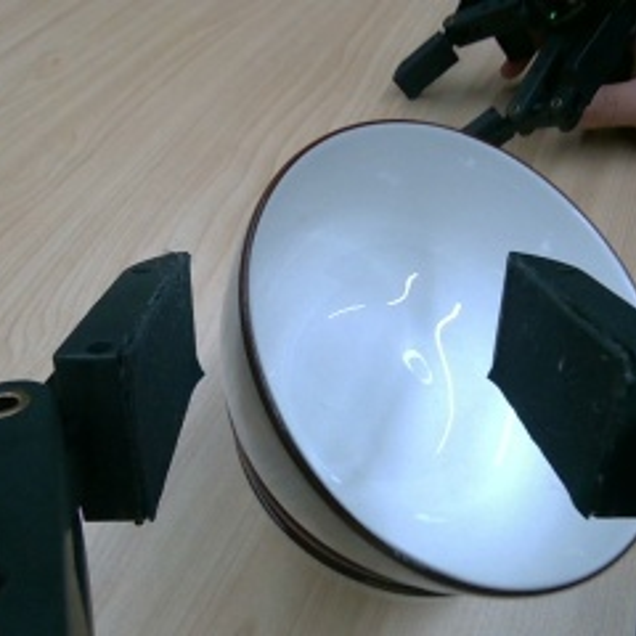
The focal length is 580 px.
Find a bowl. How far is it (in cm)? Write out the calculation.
Location: (401, 475)
Edges: (433, 125), (433, 592)
Size in pixels = 592 - 125 = 467 px
Actual size ≈ 13.3 cm
Distance from the camera = focal length · actual size / size in pixels = 580 · 13.3 / 467 = 16.5 cm
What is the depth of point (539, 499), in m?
0.15
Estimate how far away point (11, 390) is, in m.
0.08
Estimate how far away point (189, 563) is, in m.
0.21
